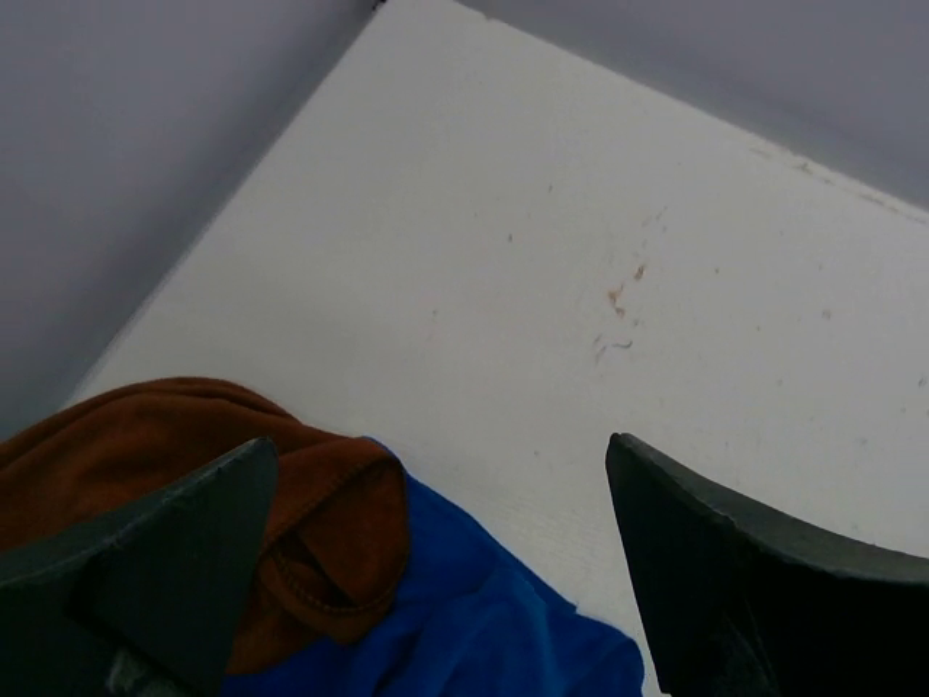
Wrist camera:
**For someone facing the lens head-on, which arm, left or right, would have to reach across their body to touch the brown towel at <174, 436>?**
left

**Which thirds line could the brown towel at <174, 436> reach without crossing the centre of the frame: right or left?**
left

